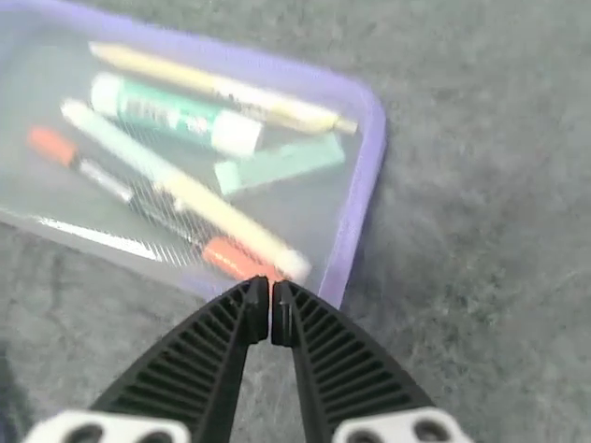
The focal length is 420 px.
Give an estimate of the distance between the surface at (439, 263) and the surface at (404, 139). Answer: 6.9 centimetres
Give an estimate of the distance between the surface at (182, 141) and the surface at (7, 27). Answer: 12.3 centimetres
Give an estimate of the distance between the surface at (531, 121) and the surface at (245, 64). Answer: 16.4 centimetres
i need the depth for the surface at (281, 206) Answer: 20.9 centimetres
